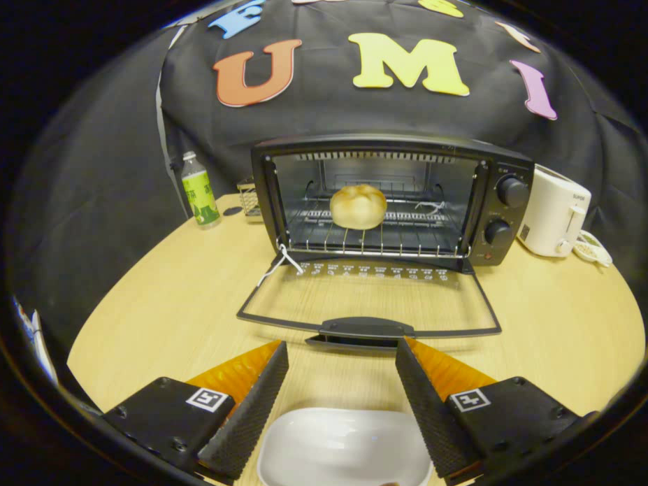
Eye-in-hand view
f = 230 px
| nearer the camera, the green-labelled bottle or the round bread roll | The round bread roll. |
| the round bread roll measured width | 7.2 centimetres. |
| real distance the black toaster oven at (492,203) to the green-labelled bottle at (200,190) | 52.7 centimetres. |
